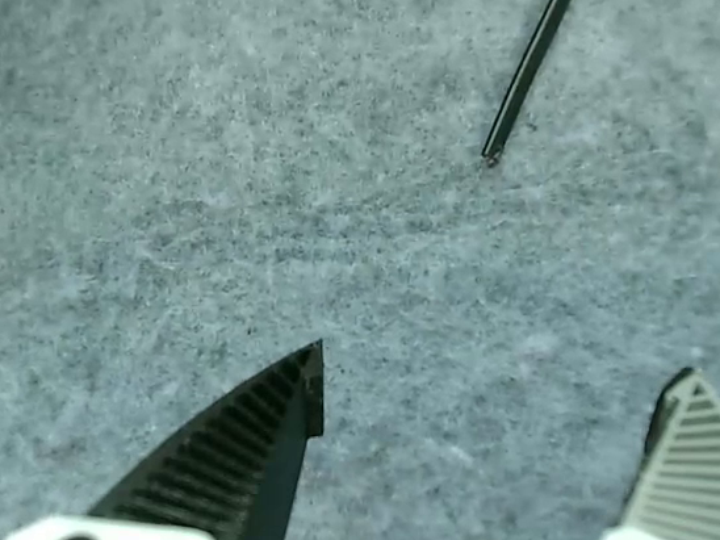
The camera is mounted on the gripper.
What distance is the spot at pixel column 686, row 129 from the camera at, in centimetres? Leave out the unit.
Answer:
13.2
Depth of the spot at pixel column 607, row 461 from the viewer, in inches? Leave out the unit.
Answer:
5.1
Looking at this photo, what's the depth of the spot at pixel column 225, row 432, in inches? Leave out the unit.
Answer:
3.7
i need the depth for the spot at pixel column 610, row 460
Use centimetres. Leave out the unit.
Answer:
13.0
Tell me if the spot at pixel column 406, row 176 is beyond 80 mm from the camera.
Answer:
Yes.
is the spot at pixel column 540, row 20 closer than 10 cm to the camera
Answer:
No.
